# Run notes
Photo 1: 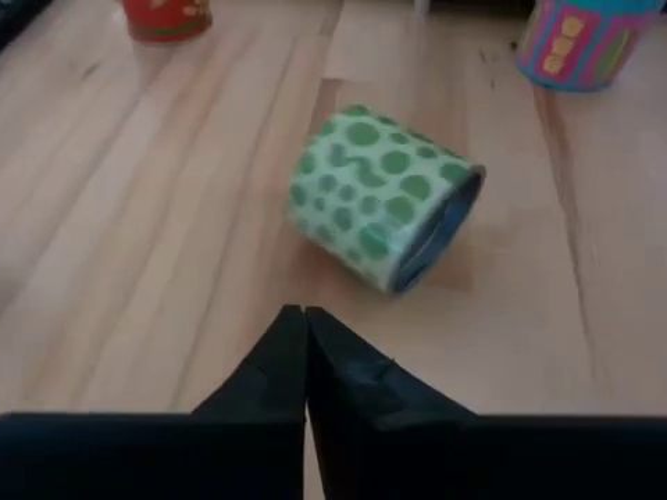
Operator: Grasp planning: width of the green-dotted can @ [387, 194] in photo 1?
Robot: Around 5.9 cm across.
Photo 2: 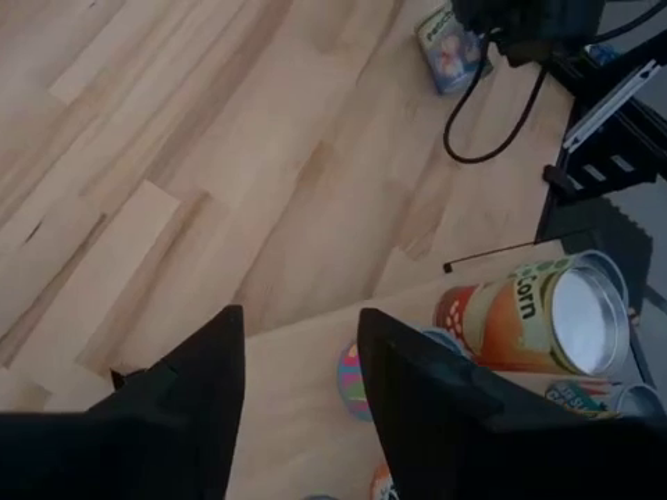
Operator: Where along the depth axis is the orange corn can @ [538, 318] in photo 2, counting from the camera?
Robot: The camera is 27.4 cm from the orange corn can @ [538, 318] in photo 2.
